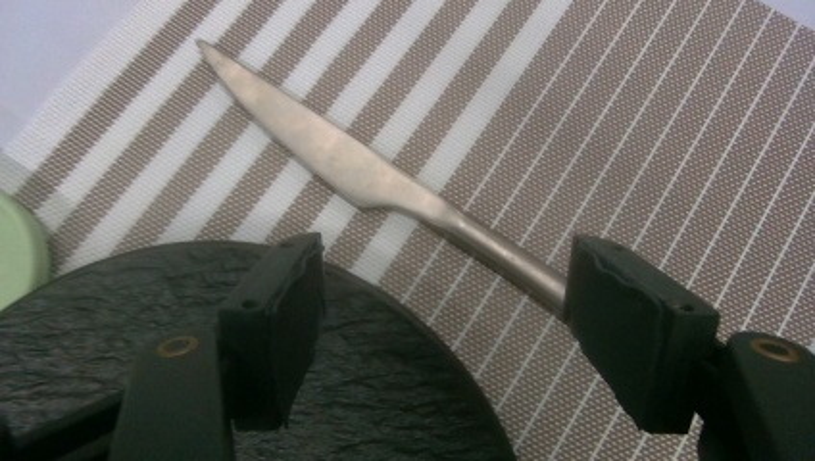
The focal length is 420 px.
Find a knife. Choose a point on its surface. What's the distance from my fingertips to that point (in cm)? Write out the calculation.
Where the fingertips would meet: pixel (439, 254), depth ≈ 11.2 cm
Knife: pixel (370, 181), depth ≈ 16.3 cm
Forward = object depth - fingertip depth = 16.3 - 11.2 = 5.1 cm
Right of the fingertips ≈ -2.3 cm
Down from the fingertips ≈ -2.6 cm
Total distance = √(forward² + right² + down²) = √(5.1² + (-2.3)² + (-2.6)²) = 6.2 cm
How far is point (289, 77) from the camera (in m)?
0.172
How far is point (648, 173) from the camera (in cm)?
16.9
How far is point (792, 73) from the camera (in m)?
0.177
